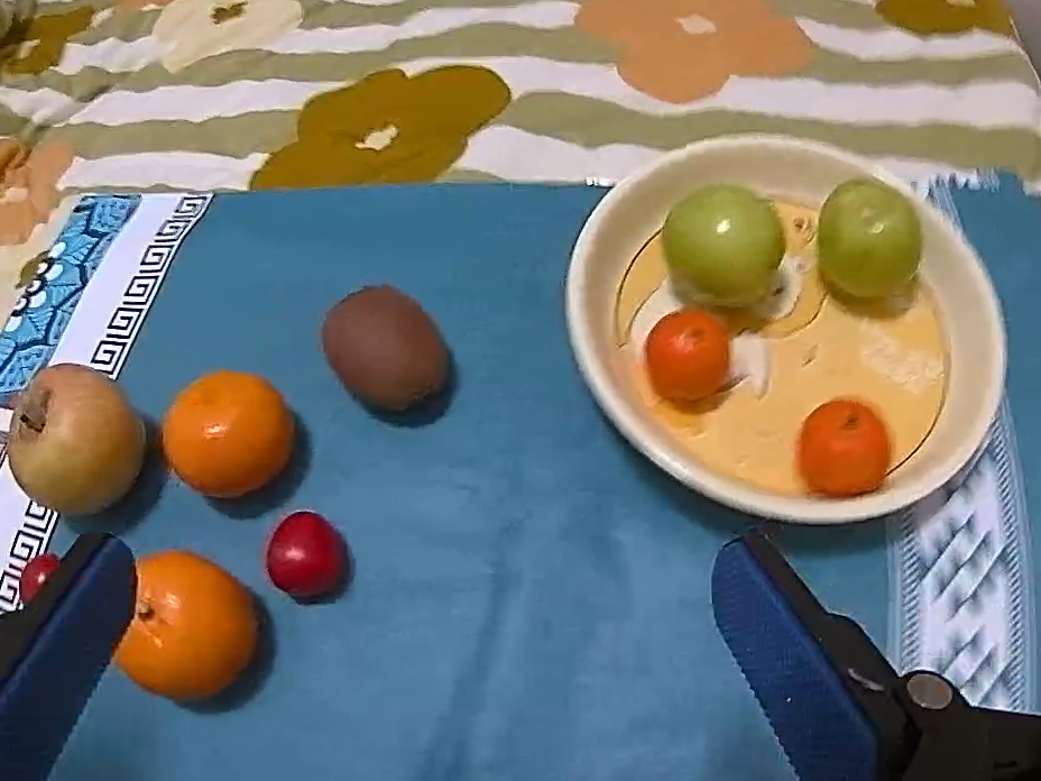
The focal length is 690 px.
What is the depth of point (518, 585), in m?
0.254
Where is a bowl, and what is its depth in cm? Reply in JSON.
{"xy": [788, 170], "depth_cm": 30.8}
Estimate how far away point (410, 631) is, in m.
0.253
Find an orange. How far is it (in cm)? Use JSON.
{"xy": [227, 429], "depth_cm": 27.8}
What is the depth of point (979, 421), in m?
0.202
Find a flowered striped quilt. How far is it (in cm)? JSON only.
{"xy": [507, 33], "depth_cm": 78.3}
